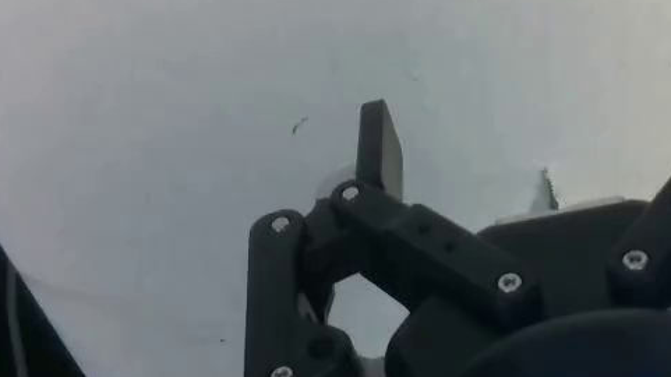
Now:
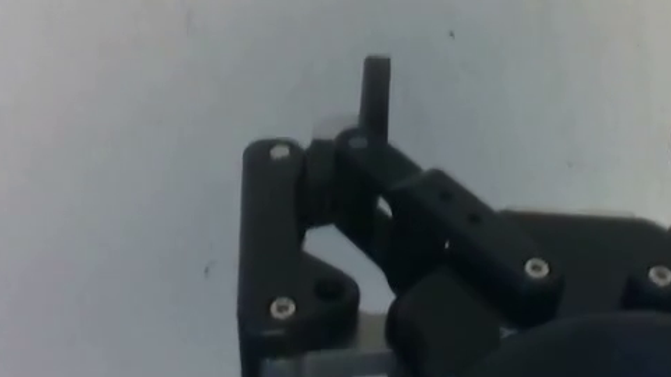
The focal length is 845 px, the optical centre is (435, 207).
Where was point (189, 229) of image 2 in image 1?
[292, 79]
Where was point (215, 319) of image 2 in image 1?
[287, 187]
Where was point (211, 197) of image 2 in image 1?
[325, 45]
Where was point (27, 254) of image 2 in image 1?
[123, 80]
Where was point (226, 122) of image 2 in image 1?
out of view
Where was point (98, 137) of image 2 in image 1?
out of view
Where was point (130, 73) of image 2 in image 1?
out of view
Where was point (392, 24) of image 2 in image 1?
out of view
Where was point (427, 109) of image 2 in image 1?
out of view
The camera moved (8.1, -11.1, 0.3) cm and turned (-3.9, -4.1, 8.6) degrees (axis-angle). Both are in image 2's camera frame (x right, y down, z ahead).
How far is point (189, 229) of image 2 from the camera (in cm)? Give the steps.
In image 1: (292, 79)
Lens distortion: small
With the camera's turn undone = (292, 79) rotated by (3.9, 4.1, -8.6) degrees = (330, 40)
Shift in y = 40 - 229 = -189 px
Pixels from centre = 40 - 207 = -167 px
Depth = (focal length × move down - pixels from centre × move ahead) / shift = (845 × (-11.1) - (-167) × 0.3) / (-189) = (-9379.5 - (-50.1)) / (-189) = -9329.4 / (-189) = 49.4 cm
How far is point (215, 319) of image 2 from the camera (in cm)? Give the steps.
In image 1: (287, 187)
Lens distortion: small
With the camera's turn undone = (287, 187) rotated by (3.9, 4.1, -8.6) degrees = (342, 148)
Shift in y = 148 - 319 = -171 px
Pixels from centre = 148 - 207 = -59 px
Depth = (focal length × move down - pixels from centre × move ahead) / shift = (845 × (-11.1) - (-59) × 0.3) / (-171) = (-9379.5 - (-17.7)) / (-171) = -9361.8 / (-171) = 54.7 cm
